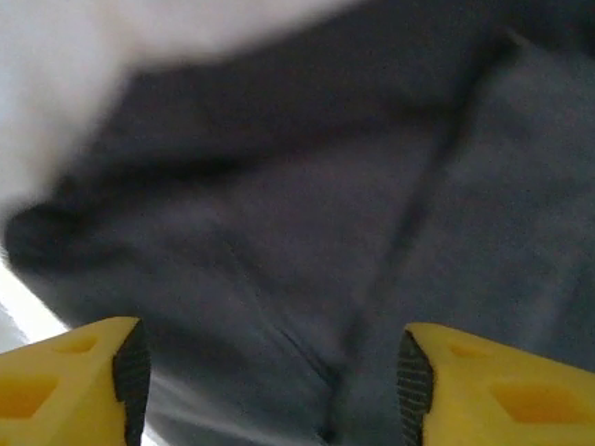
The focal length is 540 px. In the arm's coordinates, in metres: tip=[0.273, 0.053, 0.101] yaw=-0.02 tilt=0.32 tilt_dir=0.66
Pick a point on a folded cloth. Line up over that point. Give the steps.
Folded cloth: at (499, 174)
Where the gripper would land: (205, 187)
Error right in the picture ≈ 0.108 m
Error up in the picture ≈ -0.002 m
Picture right, in the arm's axes = (cos(yaw), sin(yaw)) = (cos(-0.02), sin(-0.02)) = (1.000, -0.020)
Picture up, in the arm's axes = (-sin(yaw), cos(yaw)) = (0.020, 1.000)
Move = error right × picture right + error up × picture up = 0.108 × (1.000, -0.020) + (-0.002) × (0.020, 1.000) = (0.108, -0.004) m
New position = tip + move = (0.273, 0.053) + (0.108, -0.004) = (0.381, 0.049) m
Length of the move = √(0.108² + (-0.004)²) = 0.108 m
Already lined up (within 0.02 m)? 0.108 ≥ 0.02, so no
